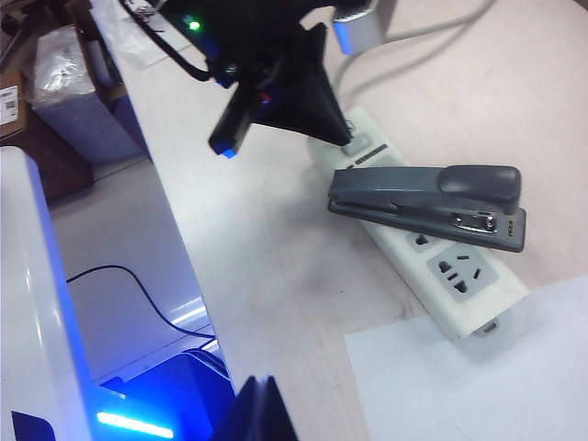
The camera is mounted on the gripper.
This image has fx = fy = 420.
In this image, which is closer: the spot at pixel (515, 103) or the power strip at (459, 298)?
(A) the spot at pixel (515, 103) (B) the power strip at (459, 298)
Answer: B
Am I right that the spot at pixel (57, 278) is closer to the camera than the spot at pixel (457, 376), or not?
(A) Yes (B) No
Answer: B
Camera-to-spot at pixel (559, 27) range?
(A) 24.3 cm (B) 40.8 cm
Answer: B
Can you tell how far the spot at pixel (426, 357) is from the camera?
(A) 29.4 cm (B) 57.3 cm
Answer: A
Which is nearer in depth, the spot at pixel (118, 113) or the spot at pixel (431, 186)?
(A) the spot at pixel (431, 186) (B) the spot at pixel (118, 113)
Answer: A
What's the distance between the power strip at (459, 298) and the spot at pixel (57, 278)?
(A) 46.8 cm (B) 22.3 cm (C) 15.4 cm (D) 32.3 cm
Answer: D
Please determine how far apart the spot at pixel (431, 186) and the spot at pixel (559, 27) are.
(A) 13.3 cm (B) 28.1 cm
Answer: B
